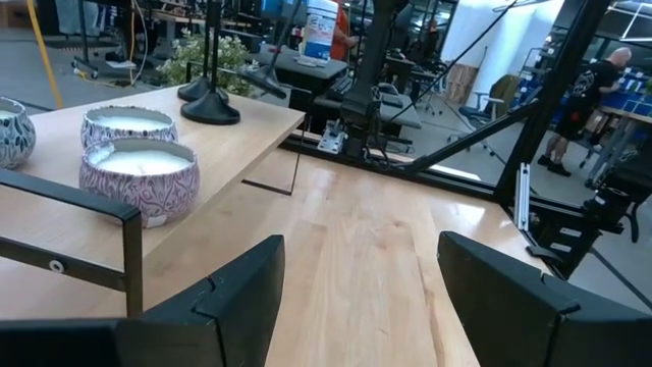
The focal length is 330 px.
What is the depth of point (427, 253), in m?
0.50
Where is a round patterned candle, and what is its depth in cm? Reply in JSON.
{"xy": [16, 126], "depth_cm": 20.1}
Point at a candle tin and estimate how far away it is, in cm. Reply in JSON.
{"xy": [146, 122], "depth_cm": 24.8}
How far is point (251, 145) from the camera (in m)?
0.35
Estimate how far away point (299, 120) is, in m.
0.48
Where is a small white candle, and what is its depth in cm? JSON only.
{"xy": [144, 162], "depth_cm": 19.6}
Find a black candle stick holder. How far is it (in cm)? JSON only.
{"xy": [209, 110], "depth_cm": 37.8}
